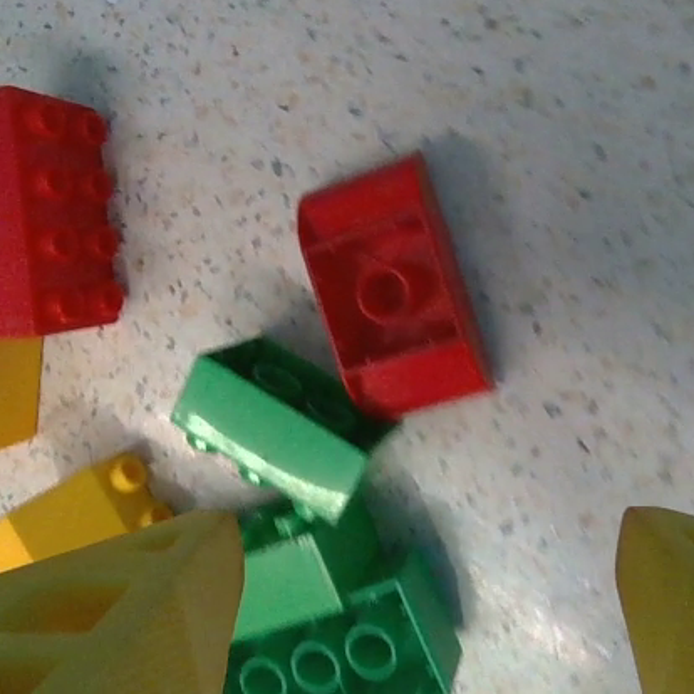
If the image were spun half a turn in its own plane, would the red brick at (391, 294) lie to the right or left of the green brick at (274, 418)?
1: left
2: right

1

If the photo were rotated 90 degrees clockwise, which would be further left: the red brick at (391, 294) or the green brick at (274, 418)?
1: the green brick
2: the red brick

1

